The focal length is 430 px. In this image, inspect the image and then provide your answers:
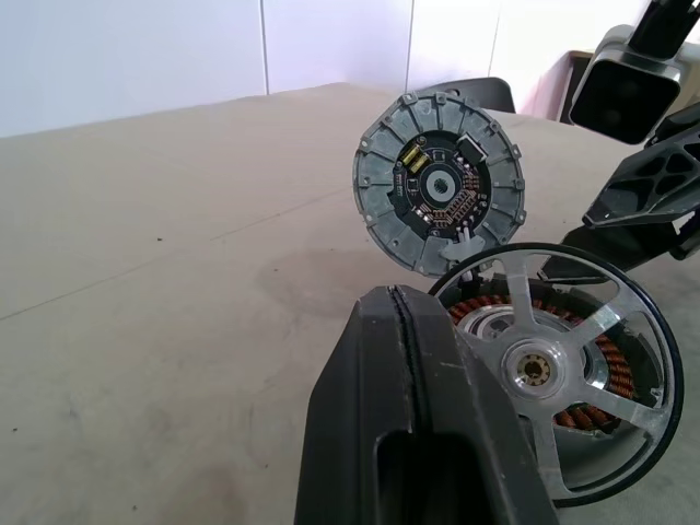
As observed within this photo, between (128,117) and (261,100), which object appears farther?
(261,100)

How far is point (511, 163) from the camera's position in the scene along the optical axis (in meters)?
0.209

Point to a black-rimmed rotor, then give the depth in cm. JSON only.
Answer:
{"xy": [569, 383], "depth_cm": 11.6}

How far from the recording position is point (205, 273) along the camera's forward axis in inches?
9.95

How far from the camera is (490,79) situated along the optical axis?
1065 millimetres

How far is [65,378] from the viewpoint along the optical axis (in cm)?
18.2

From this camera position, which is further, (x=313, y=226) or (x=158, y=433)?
(x=313, y=226)

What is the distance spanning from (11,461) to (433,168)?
20.5 cm

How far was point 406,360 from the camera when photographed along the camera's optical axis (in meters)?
0.066

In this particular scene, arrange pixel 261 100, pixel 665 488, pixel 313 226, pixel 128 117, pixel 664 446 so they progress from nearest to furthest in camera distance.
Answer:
pixel 664 446 < pixel 665 488 < pixel 313 226 < pixel 128 117 < pixel 261 100

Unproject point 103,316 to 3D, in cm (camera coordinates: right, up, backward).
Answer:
(-12.7, -2.6, -21.8)

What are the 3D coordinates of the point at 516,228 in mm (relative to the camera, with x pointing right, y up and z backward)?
(81, 18, -209)

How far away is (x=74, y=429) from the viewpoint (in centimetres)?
16.2

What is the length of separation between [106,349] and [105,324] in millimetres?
21

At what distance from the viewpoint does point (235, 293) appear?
0.776ft

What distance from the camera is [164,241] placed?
0.932ft

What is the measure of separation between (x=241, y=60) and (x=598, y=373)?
66.0 centimetres

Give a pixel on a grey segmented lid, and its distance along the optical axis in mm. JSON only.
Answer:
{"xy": [440, 182], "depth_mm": 205}
